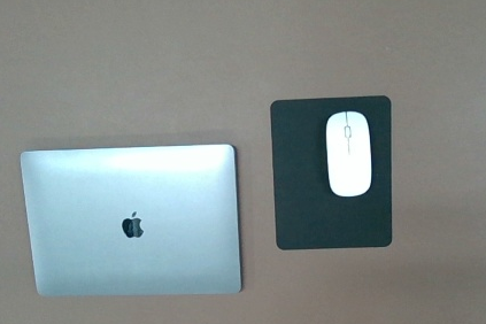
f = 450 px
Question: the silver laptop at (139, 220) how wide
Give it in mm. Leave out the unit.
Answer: 210

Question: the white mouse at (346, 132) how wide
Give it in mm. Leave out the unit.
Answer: 57

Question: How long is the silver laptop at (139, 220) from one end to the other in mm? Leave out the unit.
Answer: 302

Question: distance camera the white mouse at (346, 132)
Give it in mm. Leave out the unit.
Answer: 591

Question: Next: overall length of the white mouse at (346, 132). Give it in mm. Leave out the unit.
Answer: 112

